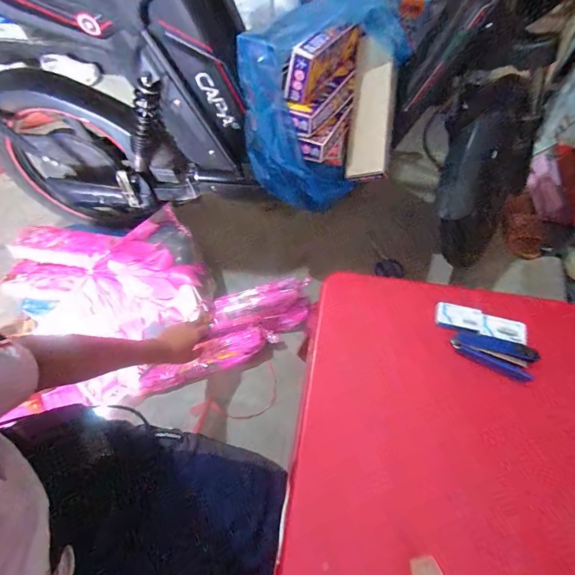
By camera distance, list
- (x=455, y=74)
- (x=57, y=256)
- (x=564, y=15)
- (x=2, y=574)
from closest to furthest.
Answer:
1. (x=2, y=574)
2. (x=455, y=74)
3. (x=57, y=256)
4. (x=564, y=15)

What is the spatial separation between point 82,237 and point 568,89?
1622 mm

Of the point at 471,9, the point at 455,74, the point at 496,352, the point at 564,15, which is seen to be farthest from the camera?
the point at 564,15

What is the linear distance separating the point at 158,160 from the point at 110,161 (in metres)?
0.193

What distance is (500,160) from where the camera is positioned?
79.4 centimetres

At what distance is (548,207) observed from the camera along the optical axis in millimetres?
1118

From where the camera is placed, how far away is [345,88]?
67.9 centimetres

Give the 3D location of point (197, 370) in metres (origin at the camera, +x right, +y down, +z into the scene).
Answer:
(-0.243, 0.224, 0.857)

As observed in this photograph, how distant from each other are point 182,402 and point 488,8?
106.7cm

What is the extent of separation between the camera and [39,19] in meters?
0.559

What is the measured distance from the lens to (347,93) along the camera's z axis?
2.250ft

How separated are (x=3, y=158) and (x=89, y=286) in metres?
0.477

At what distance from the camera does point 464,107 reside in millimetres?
726

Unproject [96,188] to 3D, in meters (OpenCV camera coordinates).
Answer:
(-0.502, -0.260, 0.830)

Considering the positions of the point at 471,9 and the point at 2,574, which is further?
the point at 471,9

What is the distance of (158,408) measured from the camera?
84.1cm

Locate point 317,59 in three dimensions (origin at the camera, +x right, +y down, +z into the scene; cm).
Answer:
(5.4, -40.3, 55.8)

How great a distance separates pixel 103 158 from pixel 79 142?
63 millimetres

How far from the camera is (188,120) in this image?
2.355 feet

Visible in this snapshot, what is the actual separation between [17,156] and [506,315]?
1158 mm

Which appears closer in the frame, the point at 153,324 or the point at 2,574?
the point at 2,574

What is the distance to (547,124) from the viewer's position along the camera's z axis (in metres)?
1.167

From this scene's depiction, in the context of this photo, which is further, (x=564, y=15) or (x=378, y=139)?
(x=564, y=15)
